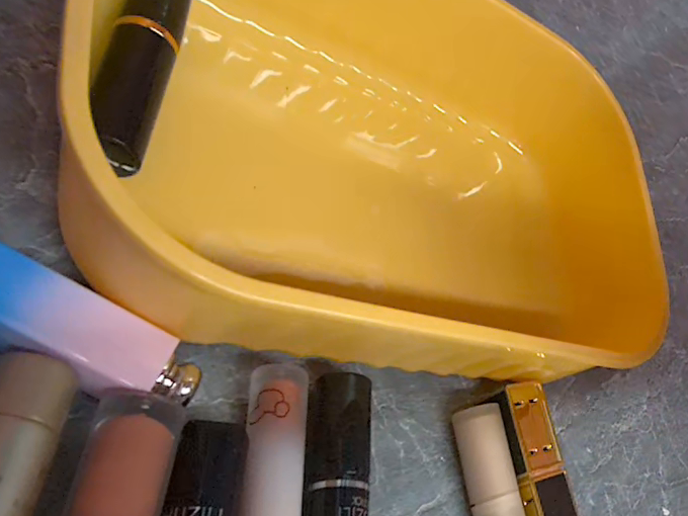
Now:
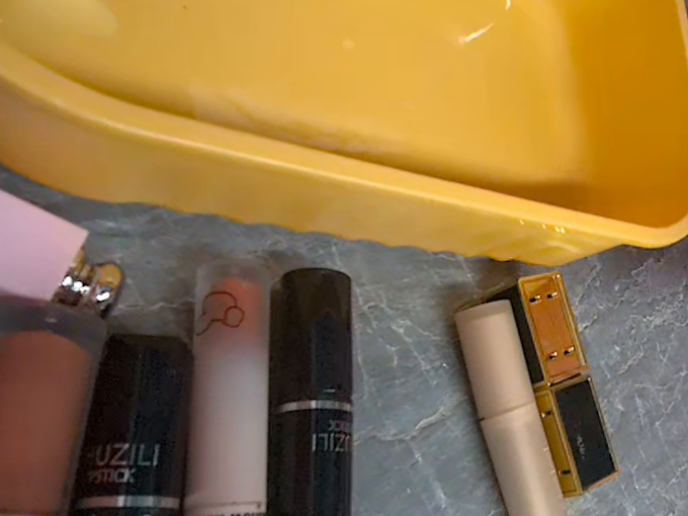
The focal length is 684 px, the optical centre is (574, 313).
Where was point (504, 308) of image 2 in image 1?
[493, 410]
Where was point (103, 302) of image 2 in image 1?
[185, 395]
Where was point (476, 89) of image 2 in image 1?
[471, 231]
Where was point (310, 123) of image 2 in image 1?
[340, 258]
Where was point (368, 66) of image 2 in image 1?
[387, 213]
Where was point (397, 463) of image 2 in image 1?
out of view
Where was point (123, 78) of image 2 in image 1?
[204, 223]
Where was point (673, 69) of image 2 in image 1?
[633, 217]
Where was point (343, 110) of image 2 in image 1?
[366, 248]
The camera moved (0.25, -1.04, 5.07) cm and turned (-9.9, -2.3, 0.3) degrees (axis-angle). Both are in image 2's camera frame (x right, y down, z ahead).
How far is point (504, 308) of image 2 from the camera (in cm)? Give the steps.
Same point in image 1: (493, 410)
Lens distortion: small
Without the rotation = (493, 410) rotated by (9.9, 2.3, -0.3) degrees = (522, 291)
Disparity in x = 522 - 504 = 18 px
Pixels from centre = 522 - 574 = -52 px
Depth = (focal length * move right - pixels from centre * move ahead) / disparity = (684 * 0.25 - (-52) * 5.07) / 18 = (171 - (-263.64)) / 18 = 434.64 / 18 = 24.1 cm
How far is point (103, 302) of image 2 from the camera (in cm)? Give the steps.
Same point in image 1: (185, 395)
Lens distortion: small
Without the rotation = (185, 395) rotated by (9.9, 2.3, -0.3) degrees = (223, 278)
Disparity in x = 223 - 103 = 120 px
Pixels from centre = 223 - 574 = -351 px
Depth = (focal length * move right - pixels from centre * move ahead) / disparity = (684 * 0.25 - (-351) * 5.07) / 120 = (171 - (-1779.57)) / 120 = 1950.57 / 120 = 16.3 cm
